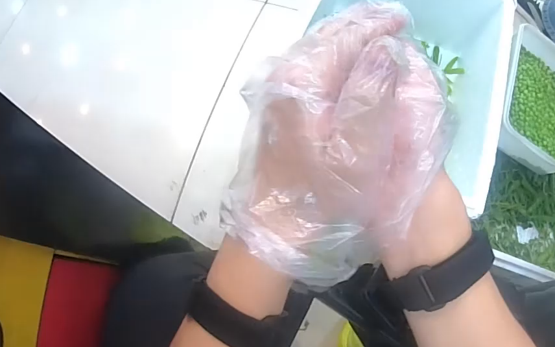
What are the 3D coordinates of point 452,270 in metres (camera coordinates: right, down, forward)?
(0.098, 0.053, 0.202)

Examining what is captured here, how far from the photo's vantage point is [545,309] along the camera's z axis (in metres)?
0.309

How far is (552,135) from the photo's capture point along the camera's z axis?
0.673m

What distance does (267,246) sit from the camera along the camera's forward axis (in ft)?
0.627

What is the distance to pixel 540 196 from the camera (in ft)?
2.475

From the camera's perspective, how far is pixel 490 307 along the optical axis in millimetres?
198

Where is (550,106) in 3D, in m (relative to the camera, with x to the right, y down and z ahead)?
(0.555, -0.169, 0.687)

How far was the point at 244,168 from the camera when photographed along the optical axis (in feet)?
0.658

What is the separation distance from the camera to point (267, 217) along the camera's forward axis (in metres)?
0.192

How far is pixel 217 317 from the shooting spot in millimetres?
213

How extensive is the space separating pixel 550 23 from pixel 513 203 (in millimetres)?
530

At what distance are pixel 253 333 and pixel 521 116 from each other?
71.0 cm

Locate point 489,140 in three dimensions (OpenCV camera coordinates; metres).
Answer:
(0.330, -0.063, 0.568)

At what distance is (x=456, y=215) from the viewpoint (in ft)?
0.665
